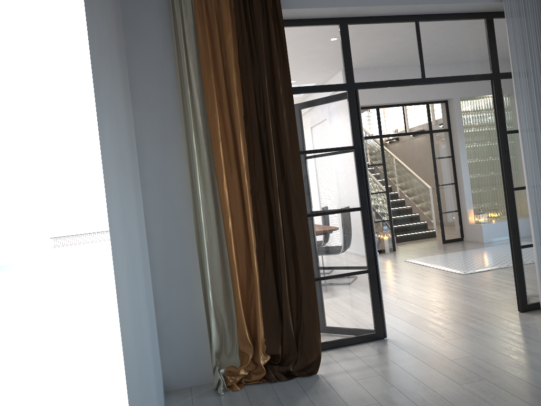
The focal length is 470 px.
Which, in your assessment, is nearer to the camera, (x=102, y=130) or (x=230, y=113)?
(x=102, y=130)

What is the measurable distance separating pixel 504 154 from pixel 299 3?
7.39 ft

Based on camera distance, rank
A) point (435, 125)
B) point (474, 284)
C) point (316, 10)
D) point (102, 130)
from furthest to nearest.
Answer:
point (435, 125) > point (474, 284) > point (316, 10) > point (102, 130)

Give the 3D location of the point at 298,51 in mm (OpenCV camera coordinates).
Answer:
(227, -1138, 3832)

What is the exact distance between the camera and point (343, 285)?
3.85 meters

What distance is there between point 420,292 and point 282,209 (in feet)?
8.90

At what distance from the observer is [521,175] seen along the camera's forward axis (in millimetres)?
4224

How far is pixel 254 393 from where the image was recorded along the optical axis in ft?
10.2

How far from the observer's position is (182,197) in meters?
3.39

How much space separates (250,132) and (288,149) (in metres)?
0.30

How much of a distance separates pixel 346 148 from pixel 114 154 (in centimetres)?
236

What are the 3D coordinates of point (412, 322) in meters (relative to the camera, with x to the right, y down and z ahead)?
(1.29, 1.20, 4.27)

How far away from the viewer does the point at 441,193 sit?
8.88m

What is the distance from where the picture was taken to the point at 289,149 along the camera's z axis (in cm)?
340

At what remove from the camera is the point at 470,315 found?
427cm

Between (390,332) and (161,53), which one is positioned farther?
(390,332)

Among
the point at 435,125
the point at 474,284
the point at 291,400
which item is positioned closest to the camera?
the point at 291,400

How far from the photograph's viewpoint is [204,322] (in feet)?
11.1

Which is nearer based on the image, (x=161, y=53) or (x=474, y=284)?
(x=161, y=53)

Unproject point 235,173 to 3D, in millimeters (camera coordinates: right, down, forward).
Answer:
(-254, -127, 3386)

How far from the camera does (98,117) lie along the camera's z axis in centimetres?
154

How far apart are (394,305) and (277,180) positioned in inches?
92.2

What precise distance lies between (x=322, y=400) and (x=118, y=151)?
6.43 ft
